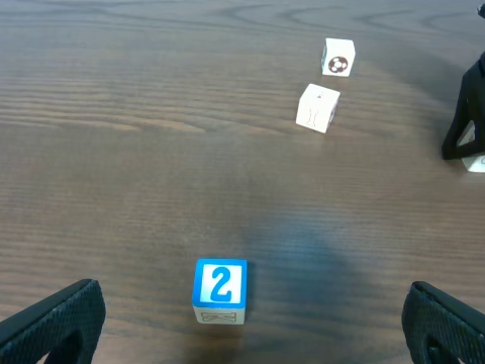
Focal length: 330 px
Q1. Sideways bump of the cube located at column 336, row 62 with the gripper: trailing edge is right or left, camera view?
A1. left

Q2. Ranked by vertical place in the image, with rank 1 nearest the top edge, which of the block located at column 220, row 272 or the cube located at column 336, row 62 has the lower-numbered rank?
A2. the cube

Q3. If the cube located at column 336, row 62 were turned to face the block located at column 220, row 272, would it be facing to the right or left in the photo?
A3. left

